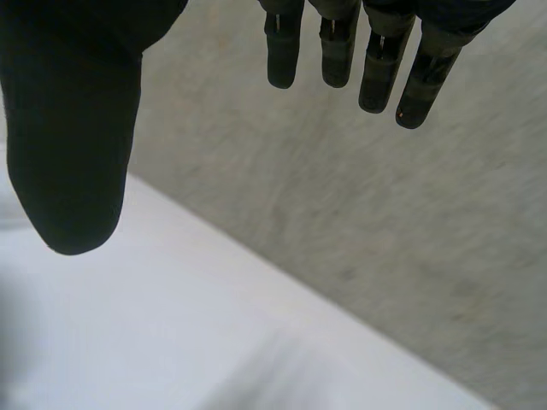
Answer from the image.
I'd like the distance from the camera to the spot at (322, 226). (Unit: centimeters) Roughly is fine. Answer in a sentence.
Its depth is about 69 cm.
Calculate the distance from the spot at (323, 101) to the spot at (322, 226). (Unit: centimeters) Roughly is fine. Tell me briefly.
25 cm
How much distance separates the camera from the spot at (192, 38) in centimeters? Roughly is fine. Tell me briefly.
About 79 cm from the camera.
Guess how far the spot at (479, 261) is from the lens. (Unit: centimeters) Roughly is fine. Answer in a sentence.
The depth is 58 cm.
